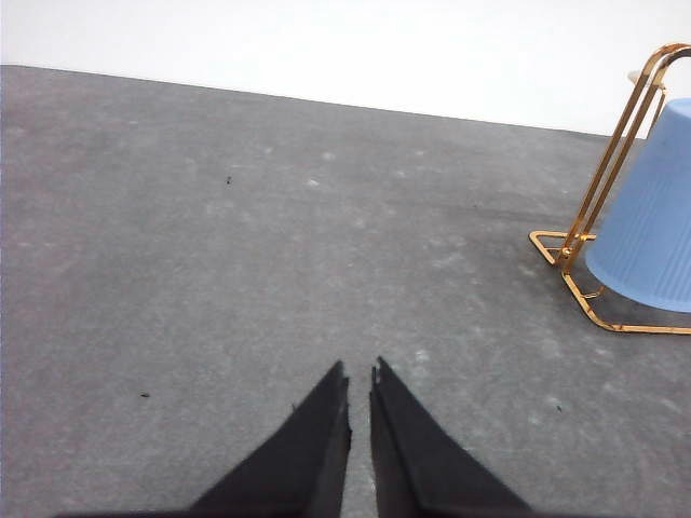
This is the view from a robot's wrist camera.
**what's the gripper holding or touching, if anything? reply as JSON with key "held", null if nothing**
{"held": null}

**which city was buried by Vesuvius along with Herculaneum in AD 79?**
Pompeii was buried along with Herculaneum when Vesuvius erupted in AD 79.

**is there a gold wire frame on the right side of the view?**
Yes, there's a gold wire frame on the right.

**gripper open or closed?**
Nearly closed, small gap

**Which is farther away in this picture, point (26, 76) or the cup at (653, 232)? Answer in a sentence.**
Out of point (26, 76) and the cup at (653, 232), the one further from the camera is point (26, 76).

